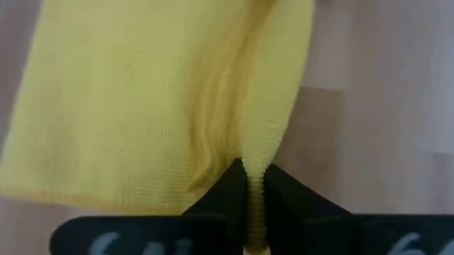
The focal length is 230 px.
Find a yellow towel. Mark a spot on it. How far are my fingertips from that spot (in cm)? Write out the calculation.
Where the fingertips would meet: at (250, 170), depth ≈ 11.0 cm
Yellow towel: at (163, 78), depth ≈ 11.3 cm
Forward = object depth − fingertip depth = 11.3 − 11.0 = 0.3 cm
Right of the fingertips ≈ -4.2 cm
Down from the fingertips ≈ -4.4 cm
Distance = √(forward² + right² + down²) = √(0.3² + (-4.2)² + (-4.4)²) = 6.1 cm
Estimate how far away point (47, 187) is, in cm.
10.8
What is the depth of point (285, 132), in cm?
10.9
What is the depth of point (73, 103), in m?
0.114
